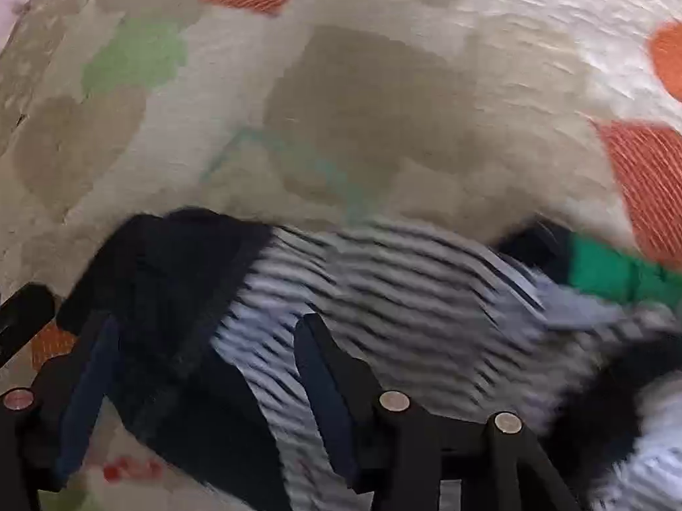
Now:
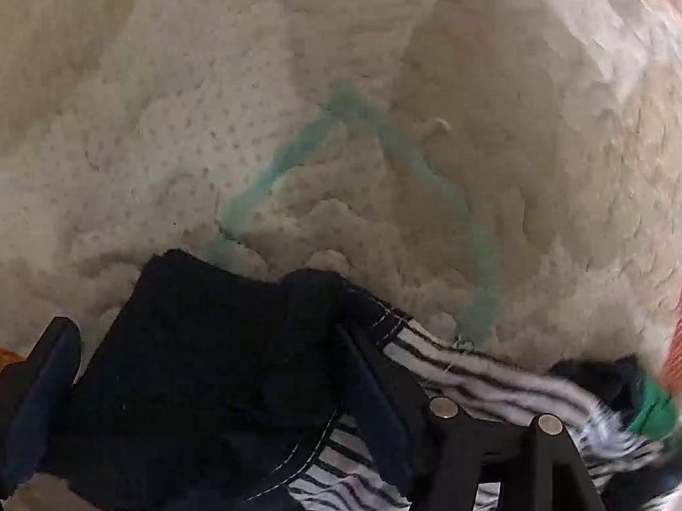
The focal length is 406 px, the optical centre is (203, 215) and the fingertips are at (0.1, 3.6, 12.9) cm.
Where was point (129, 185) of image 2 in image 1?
[139, 198]
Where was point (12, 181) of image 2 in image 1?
[85, 209]
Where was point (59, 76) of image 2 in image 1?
[107, 156]
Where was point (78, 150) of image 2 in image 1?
[116, 187]
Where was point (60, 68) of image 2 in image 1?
[108, 152]
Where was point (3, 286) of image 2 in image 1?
[78, 265]
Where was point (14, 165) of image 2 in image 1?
[86, 201]
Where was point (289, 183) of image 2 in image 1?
[213, 177]
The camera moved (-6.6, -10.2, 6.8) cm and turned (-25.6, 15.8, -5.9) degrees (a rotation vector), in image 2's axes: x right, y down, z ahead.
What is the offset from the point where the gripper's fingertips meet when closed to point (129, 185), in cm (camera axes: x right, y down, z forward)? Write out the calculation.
Same point in image 1: (139, 198)
Lens distortion: small
Without the rotation = (139, 198) rotated by (25.6, -15.8, 5.9) degrees = (9, -29)
Parallax in y = -29 - 185 = -214 px
Pixels from centre = -29 - 215 = -244 px
Depth = (focal length * move down - pixels from centre * move ahead) / parallax = (406 * (-10.2) - (-244) * 6.8) / (-214) = (-4141.2 - (-1659.2)) / (-214) = -2482 / (-214) = 11.6 cm
Right of the camera = (x - centre x) * depth / focal length = (129 - 203) * 11.6 / 406 = -2.1 cm
Down from the camera = (y - centre y) * depth / focal length = (185 - 215) * 11.6 / 406 = -0.9 cm
From the fingertips = (right, down, depth) - fingertips = (-2.1, -0.9, 11.6) - (0.1, 3.6, 12.9) = (-2.2, -4.5, -1.3) cm
Would closing now pinch that exact spot? no
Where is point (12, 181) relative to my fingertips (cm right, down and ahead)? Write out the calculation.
Same point in image 1: (85, 209)
Lens distortion: noticeable, but triangulation still works here
Without the rotation = (85, 209) rotated by (25.6, -15.8, 5.9) degrees = (-67, -28)
Parallax in y = -28 - 181 = -209 px
Pixels from centre = -28 - 215 = -243 px
Depth = (focal length * move down - pixels from centre * move ahead) / parallax = (406 * (-10.2) - (-243) * 6.8) / (-209) = (-4141.2 - (-1652.4)) / (-209) = -2488.8 / (-209) = 11.9 cm
Right of the camera: about -6.1 cm
Down from the camera: about -1.1 cm
From the fingertips = (right, down, depth) - fingertips = (-6.1, -1.1, 11.9) - (0.1, 3.6, 12.9) = (-6.2, -4.7, -1.0) cm
Would closing now pinch that exact spot? no
